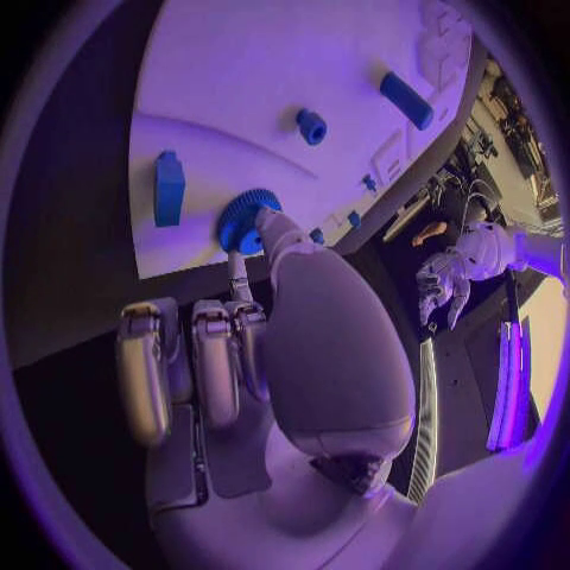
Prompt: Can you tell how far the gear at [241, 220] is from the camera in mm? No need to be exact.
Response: about 121 millimetres

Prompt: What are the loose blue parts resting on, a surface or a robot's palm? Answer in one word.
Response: Surface

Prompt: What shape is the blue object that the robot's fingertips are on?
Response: It is round with teeth around its edge.

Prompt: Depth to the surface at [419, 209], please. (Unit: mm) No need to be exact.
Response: about 1063 millimetres

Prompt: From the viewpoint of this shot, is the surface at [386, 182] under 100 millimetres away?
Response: no

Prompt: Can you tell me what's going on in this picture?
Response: A robot hand is reaching toward blue parts on a pale surface under purple-tinted light, with another robotic hand visible off to the right.

